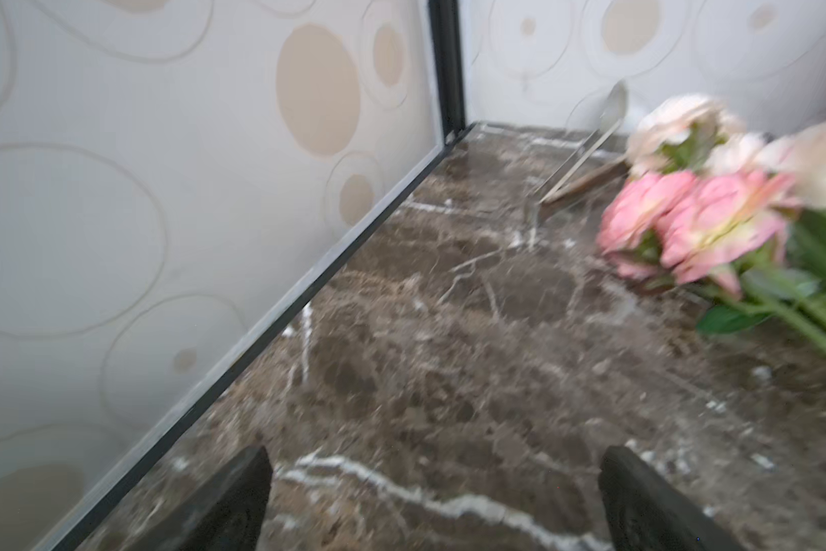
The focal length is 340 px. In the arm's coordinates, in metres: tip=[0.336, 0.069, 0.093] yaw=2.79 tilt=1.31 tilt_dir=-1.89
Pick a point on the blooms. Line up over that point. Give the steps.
Blooms: pixel (700, 222)
Spot straight below the gripper: (457, 545)
Gap right in the picture ≈ 0.150 m
Gap up in the picture ≈ 0.123 m
Picture right, in the arm's axes = (cos(yaw), sin(yaw)) = (cos(2.79), sin(2.79)) = (-0.939, 0.344)
Picture up, in the arm's axes = (-sin(yaw), cos(yaw)) = (-0.344, -0.939)
Move = gap right × picture right + gap up × picture up = 0.150 × (-0.939, 0.344) + 0.123 × (-0.344, -0.939) = (-0.183, -0.064) m
New position = tip + move = (0.336, 0.069) + (-0.183, -0.064) = (0.153, 0.005) m
Distance to move = √((-0.183)² + (-0.064)²) = 0.194 m
Lined up before moving (within 0.02 m)? 0.194 ≥ 0.02, so no
